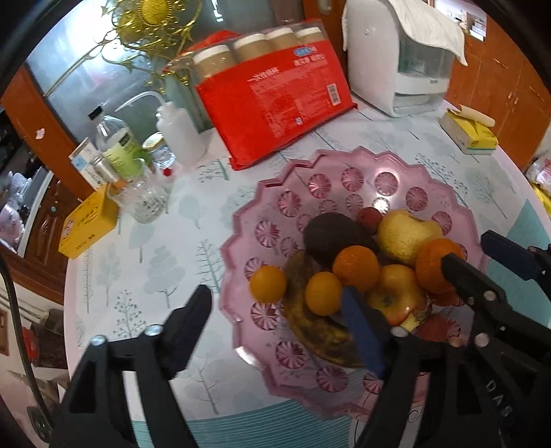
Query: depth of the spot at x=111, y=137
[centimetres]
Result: Its depth is about 27.8 cm.
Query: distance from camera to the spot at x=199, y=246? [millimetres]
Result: Close to 280 mm.
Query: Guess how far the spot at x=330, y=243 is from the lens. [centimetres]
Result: Approximately 19.3 cm.
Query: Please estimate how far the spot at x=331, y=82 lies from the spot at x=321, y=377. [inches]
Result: Approximately 16.9 in.
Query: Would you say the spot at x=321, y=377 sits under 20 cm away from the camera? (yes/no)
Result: Yes
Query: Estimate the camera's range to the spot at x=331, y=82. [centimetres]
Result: The spot at x=331, y=82 sits about 30.4 cm away.
